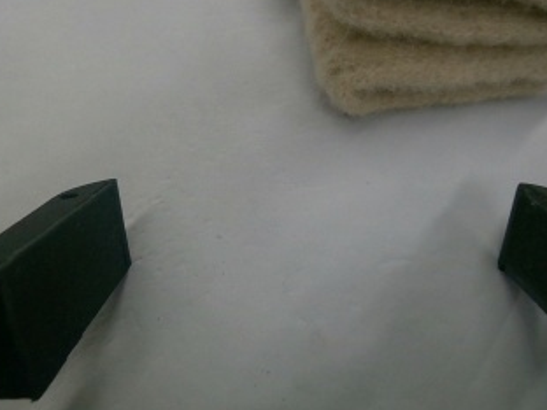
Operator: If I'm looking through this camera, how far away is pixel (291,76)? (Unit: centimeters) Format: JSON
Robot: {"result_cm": 12.0}
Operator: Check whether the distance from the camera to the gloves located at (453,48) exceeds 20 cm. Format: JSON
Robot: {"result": false}
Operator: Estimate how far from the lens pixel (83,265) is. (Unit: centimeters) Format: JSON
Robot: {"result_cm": 7.1}
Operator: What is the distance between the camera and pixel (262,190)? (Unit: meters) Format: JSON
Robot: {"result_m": 0.104}
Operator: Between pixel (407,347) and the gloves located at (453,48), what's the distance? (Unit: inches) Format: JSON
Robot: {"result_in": 3.2}
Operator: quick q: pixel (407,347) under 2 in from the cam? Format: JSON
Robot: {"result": false}
